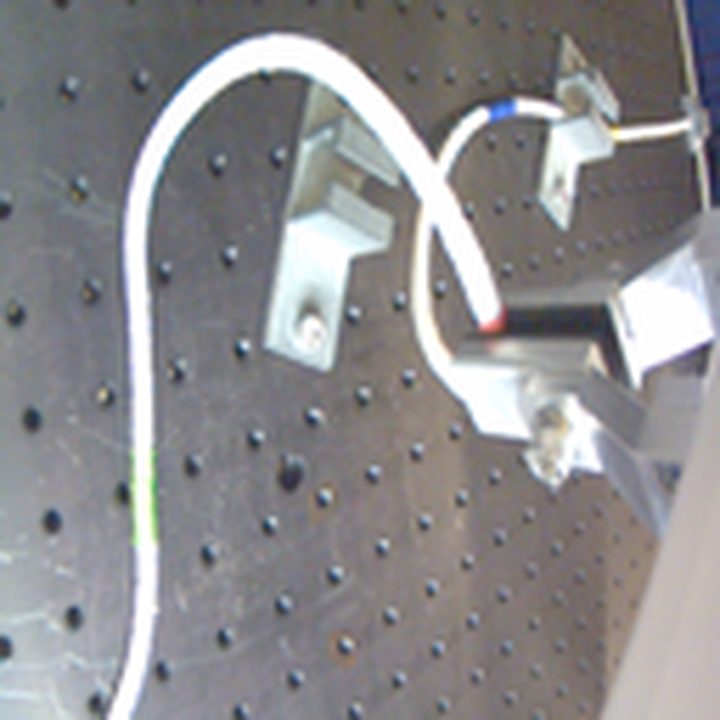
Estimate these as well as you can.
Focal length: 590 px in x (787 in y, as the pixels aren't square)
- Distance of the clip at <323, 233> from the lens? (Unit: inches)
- Approximately 8.3 inches.
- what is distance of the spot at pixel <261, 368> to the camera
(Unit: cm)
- Approximately 20.7 centimetres.
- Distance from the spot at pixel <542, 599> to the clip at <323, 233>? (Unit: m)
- Approximately 0.207 metres.
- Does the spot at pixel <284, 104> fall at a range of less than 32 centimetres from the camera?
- Yes.
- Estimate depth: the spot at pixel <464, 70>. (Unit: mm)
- Approximately 271 millimetres.
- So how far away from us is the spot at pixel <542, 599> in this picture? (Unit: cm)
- Approximately 31.3 centimetres.
